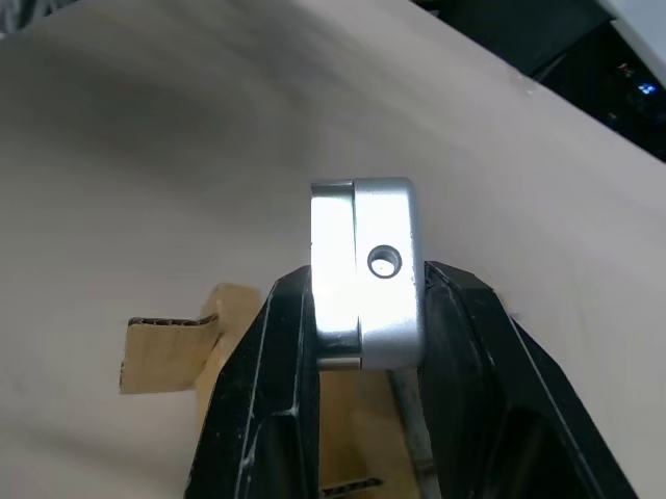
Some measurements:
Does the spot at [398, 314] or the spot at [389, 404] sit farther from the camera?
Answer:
the spot at [389, 404]
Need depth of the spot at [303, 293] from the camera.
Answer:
3 inches
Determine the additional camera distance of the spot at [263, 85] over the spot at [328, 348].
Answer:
7 inches
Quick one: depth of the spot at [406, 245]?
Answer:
3 inches
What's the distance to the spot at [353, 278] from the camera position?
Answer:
3 inches
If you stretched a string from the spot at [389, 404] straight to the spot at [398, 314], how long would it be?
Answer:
3 inches
